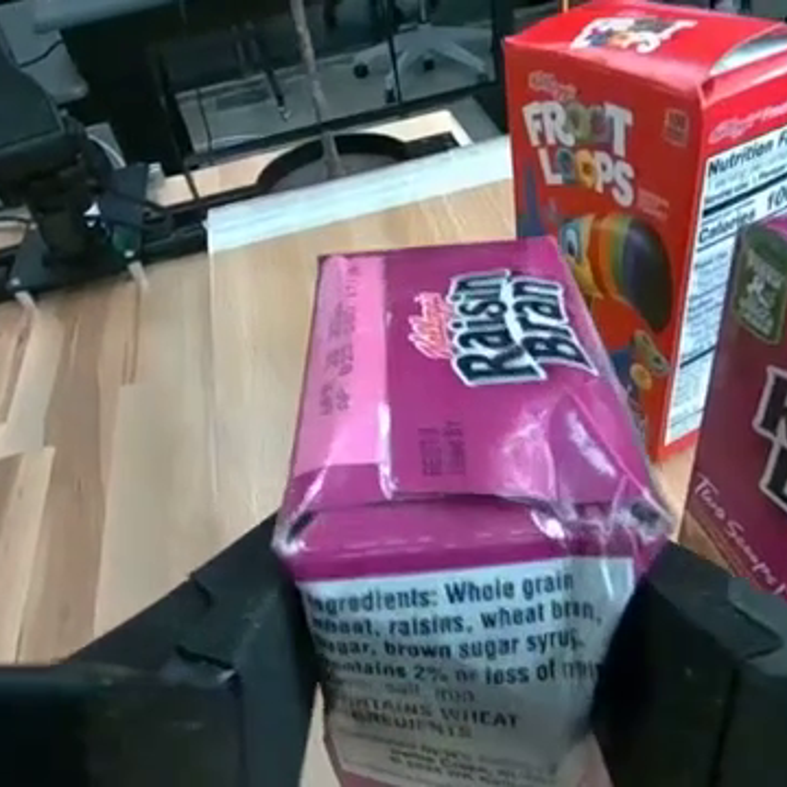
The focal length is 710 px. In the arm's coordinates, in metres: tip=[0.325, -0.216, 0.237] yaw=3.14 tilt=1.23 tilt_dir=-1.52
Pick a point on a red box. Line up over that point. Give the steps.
Red box: at (650, 178)
Where the gripper would land: (447, 514)
Offset right in the picture ≈ 0.058 m
Offset up in the picture ≈ 0.097 m
Picture right, in the arm's axes = (cos(yaw), sin(yaw)) = (cos(3.14), sin(3.14)) = (-1.000, 0.002)
Picture up, in the arm's axes = (-sin(yaw), cos(yaw)) = (-0.002, -1.000)
Move = offset right × picture right + offset up × picture up = 0.058 × (-1.000, 0.002) + 0.097 × (-0.002, -1.000) = (-0.058, -0.097) m
Target = tip + move = (0.325, -0.216) + (-0.058, -0.097) = (0.267, -0.313) m
Distance to move = √((-0.058)² + (-0.097)²) = 0.113 m
Lined up before moving (within 0.02 m)? 0.113 ≥ 0.02, so no
